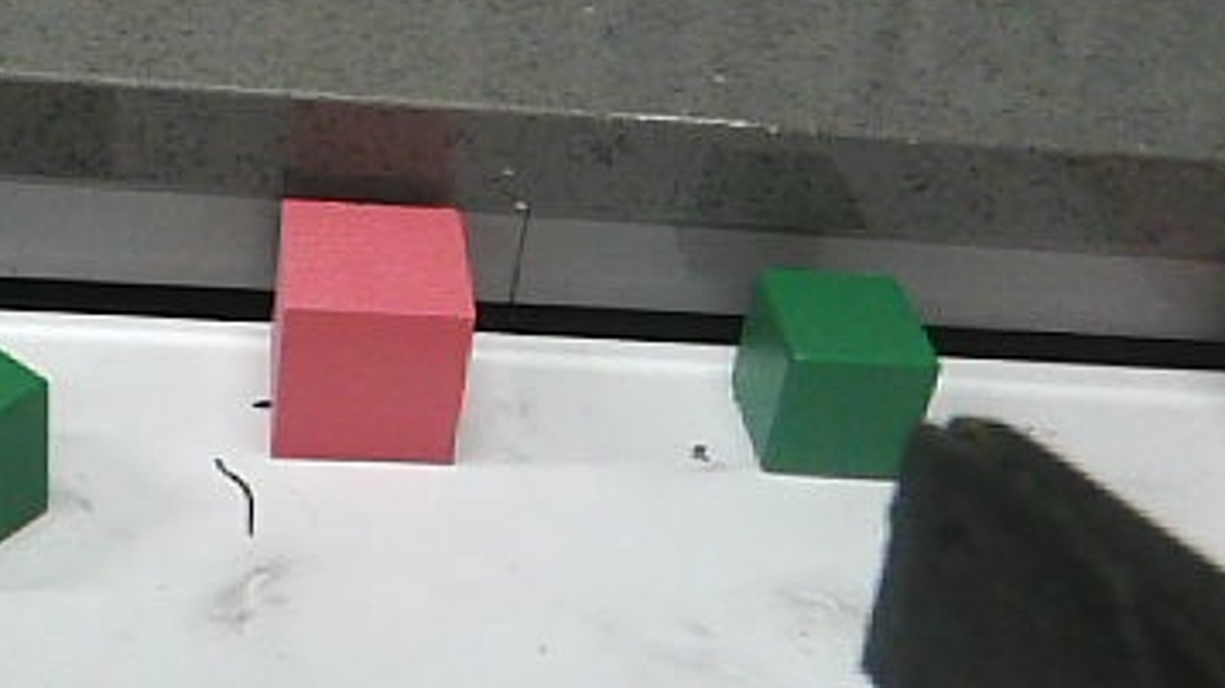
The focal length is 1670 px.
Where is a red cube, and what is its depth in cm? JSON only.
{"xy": [378, 275], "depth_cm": 52.3}
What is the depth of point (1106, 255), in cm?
59.1
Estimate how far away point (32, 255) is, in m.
0.583
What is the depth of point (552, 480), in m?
0.538
